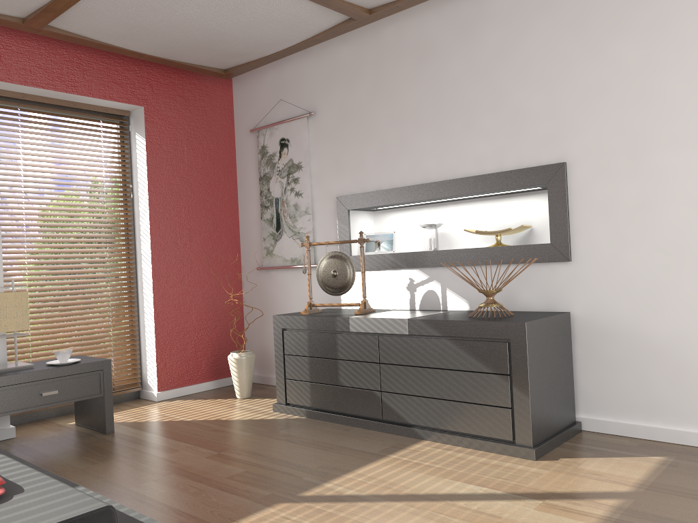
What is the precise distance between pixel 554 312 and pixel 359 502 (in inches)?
56.8

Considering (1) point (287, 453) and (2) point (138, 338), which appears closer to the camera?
(1) point (287, 453)

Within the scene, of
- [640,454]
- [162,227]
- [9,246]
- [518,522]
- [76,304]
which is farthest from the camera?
[162,227]

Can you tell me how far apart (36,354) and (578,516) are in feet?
10.9

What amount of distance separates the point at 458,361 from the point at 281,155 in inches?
90.3

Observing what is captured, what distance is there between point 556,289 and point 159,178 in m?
2.84

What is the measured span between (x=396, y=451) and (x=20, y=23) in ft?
10.3

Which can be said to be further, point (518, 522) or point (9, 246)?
point (9, 246)

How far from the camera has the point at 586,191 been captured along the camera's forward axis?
120 inches

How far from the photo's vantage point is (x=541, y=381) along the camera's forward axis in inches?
109

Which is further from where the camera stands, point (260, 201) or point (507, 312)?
point (260, 201)

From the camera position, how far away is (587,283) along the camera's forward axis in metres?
3.05

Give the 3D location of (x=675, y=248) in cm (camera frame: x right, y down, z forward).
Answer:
(150, -6, 278)

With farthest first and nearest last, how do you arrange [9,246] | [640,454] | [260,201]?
[260,201] → [9,246] → [640,454]

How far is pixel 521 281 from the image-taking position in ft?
10.8

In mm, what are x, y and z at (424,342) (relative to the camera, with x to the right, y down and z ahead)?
(379, 410, 3043)

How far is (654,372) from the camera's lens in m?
2.85

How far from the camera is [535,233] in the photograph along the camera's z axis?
349cm

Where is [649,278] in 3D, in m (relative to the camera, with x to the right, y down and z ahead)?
(1.42, 0.08, 2.86)

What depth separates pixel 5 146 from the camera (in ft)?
12.4

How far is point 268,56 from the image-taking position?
4166mm

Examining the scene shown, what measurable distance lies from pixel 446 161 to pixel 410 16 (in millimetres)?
955

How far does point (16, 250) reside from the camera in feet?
12.5
